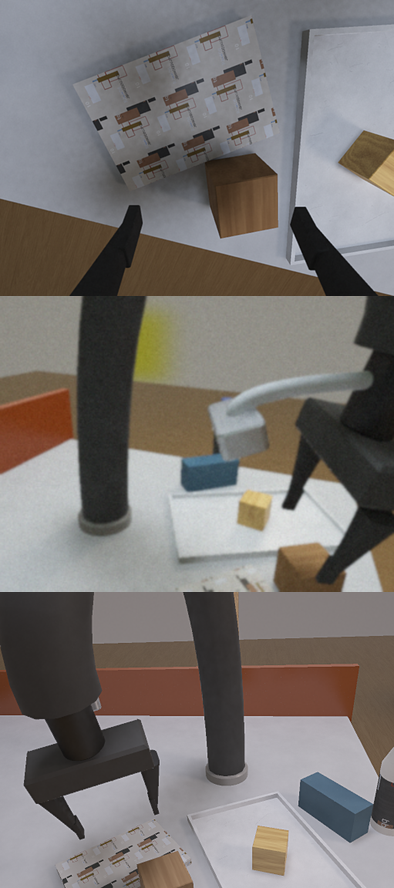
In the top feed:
<question>Where is the cube near column 242, row 194 left-right relative to the gripper fingers, and how far?</question>
<answer>Right 3.0 centimeters</answer>
<question>Side of the block near column 372, row 160 with respect to the end effector: left or right?</question>
<answer>Right</answer>
<question>What is the remaining forward travel for the fingers to reach the cube near column 242, row 194?</question>
<answer>6.3 centimeters</answer>
